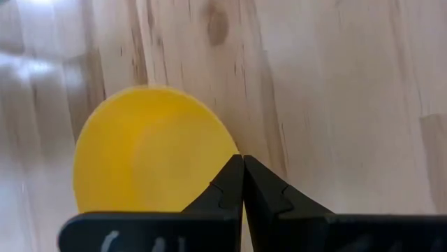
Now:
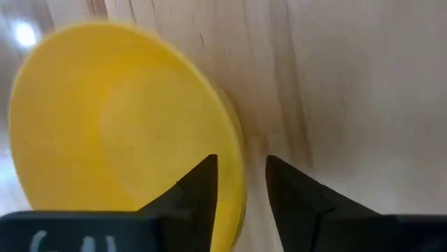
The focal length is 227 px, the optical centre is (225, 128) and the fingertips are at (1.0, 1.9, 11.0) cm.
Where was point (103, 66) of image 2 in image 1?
[145, 117]
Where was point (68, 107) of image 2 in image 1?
[115, 145]
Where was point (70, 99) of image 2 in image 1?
[117, 140]
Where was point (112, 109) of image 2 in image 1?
[144, 147]
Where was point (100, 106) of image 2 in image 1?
[135, 145]
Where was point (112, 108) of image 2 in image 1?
[144, 146]
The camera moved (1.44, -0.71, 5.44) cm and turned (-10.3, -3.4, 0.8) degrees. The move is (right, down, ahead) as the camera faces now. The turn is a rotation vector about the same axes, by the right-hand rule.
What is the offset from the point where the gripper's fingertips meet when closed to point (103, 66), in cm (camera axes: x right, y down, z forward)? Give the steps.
In image 1: (145, 117)
Lens distortion: small
Corrected for the turn = (145, 117) rotated by (10.3, 3.4, -0.8) degrees = (158, 77)
Parallax in x = 158 − 103 = 55 px
Pixels from centre = 158 − 225 = -67 px
Depth = (focal length × move right − pixels from centre × move ahead) ÷ parallax = (227 × 1.44 − (-67) × 5.44) ÷ 55 = (326.88 − (-364.48)) ÷ 55 = 691.36 ÷ 55 = 12.6 cm
Right of the camera = (x − centre x) × depth ÷ focal length = (103 − 225) × 12.6 ÷ 227 = -6.8 cm
Down from the camera = (y − centre y) × depth ÷ focal length = (66 − 128) × 12.6 ÷ 227 = -3.4 cm
From the fingertips = (right, down, depth) − fingertips = (-6.8, -3.4, 12.6) − (1.0, 1.9, 11.0) = (-7.8, -5.3, 1.6) cm
Would closing now pinch that exact spot? no
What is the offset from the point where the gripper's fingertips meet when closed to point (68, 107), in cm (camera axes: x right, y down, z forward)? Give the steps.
In image 1: (115, 145)
Lens distortion: small
Corrected for the turn = (115, 145) rotated by (10.3, 3.4, -0.8) degrees = (131, 106)
Parallax in x = 131 − 68 = 63 px
Pixels from centre = 131 − 225 = -94 px
Depth = (focal length × move right − pixels from centre × move ahead) ÷ parallax = (227 × 1.44 − (-94) × 5.44) ÷ 63 = (326.88 − (-511.36)) ÷ 63 = 838.24 ÷ 63 = 13.3 cm
Right of the camera = (x − centre x) × depth ÷ focal length = (68 − 225) × 13.3 ÷ 227 = -9.2 cm
Down from the camera = (y − centre y) × depth ÷ focal length = (107 − 128) × 13.3 ÷ 227 = -1.2 cm
From the fingertips = (right, down, depth) − fingertips = (-9.2, -1.2, 13.3) − (1.0, 1.9, 11.0) = (-10.2, -3.1, 2.3) cm
Would closing now pinch that exact spot? no
